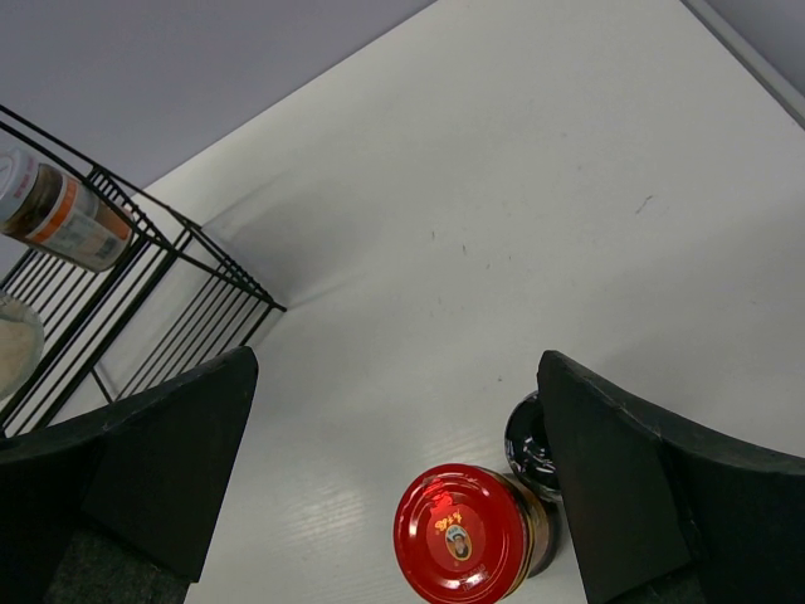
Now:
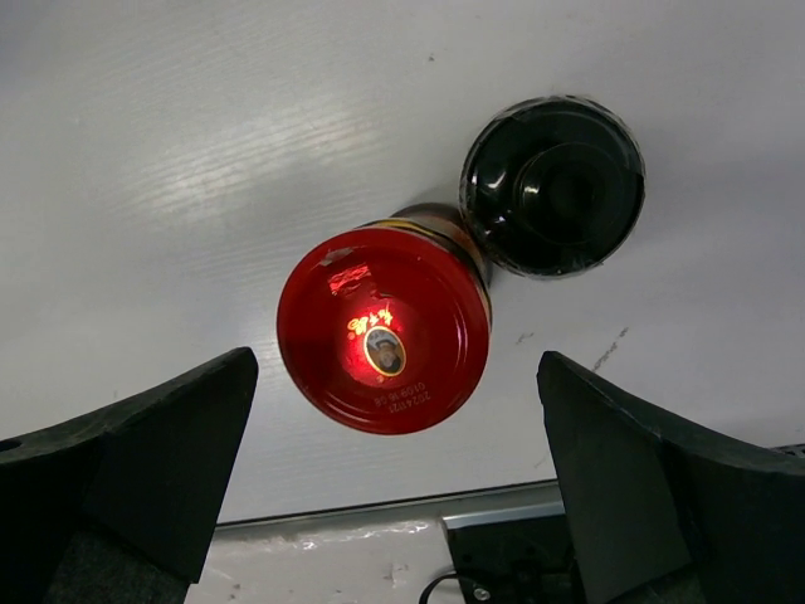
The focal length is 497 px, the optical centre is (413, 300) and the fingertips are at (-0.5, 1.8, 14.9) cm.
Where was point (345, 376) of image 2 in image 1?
[435, 565]
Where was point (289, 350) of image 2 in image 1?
[401, 552]
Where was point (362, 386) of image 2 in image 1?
[446, 571]
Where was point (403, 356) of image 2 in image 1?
[469, 545]
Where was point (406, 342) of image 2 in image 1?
[471, 535]
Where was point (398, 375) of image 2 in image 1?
[467, 560]
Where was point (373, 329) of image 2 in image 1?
[450, 527]
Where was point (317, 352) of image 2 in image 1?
[417, 549]
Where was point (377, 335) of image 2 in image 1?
[453, 530]
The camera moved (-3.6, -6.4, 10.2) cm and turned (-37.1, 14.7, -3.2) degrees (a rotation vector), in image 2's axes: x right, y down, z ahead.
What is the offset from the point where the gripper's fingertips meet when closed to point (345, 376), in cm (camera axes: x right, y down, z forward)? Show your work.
In image 1: (435, 565)
Lens distortion: small
Without the rotation = (435, 565) rotated by (37.1, -14.7, 3.2) degrees = (301, 219)
Parallax in y = 219 - 376 = -157 px
Pixels from centre = 219 - 300 = -81 px
Depth = (focal length · move down - pixels from centre · move ahead) / parallax = (497 · (-6.4) - (-81) · 10.2) / (-157) = (-3180.8 - (-826.2)) / (-157) = -2354.6 / (-157) = 15.0 cm
Right of the camera = (x - centre x) · depth / focal length = (345 - 413) · 15.0 / 497 = -2.1 cm
Down from the camera = (y - centre y) · depth / focal length = (376 - 300) · 15.0 / 497 = 2.3 cm
Offset = (right, down, depth) - fingertips = (-2.1, 2.3, 15.0) - (-0.5, 1.8, 14.9) = (-1.6, 0.5, 0.1) cm
If I closed now, would that point be between the fingertips? yes
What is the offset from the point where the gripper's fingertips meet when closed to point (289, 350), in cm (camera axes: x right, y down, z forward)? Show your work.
In image 1: (401, 552)
Lens distortion: small
Without the rotation = (401, 552) rotated by (37.1, -14.7, 3.2) degrees = (268, 207)
Parallax in y = 207 - 350 = -143 px
Pixels from centre = 207 - 300 = -93 px
Depth = (focal length · move down - pixels from centre · move ahead) / parallax = (497 · (-6.4) - (-93) · 10.2) / (-143) = (-3180.8 - (-948.6)) / (-143) = -2232.2 / (-143) = 15.6 cm
Right of the camera = (x - centre x) · depth / focal length = (289 - 413) · 15.6 / 497 = -3.9 cm
Down from the camera = (y - centre y) · depth / focal length = (350 - 300) · 15.6 / 497 = 1.6 cm
Offset = (right, down, depth) - fingertips = (-3.9, 1.6, 15.6) - (-0.5, 1.8, 14.9) = (-3.4, -0.2, 0.7) cm
If I closed now, would that point be between the fingertips? maybe
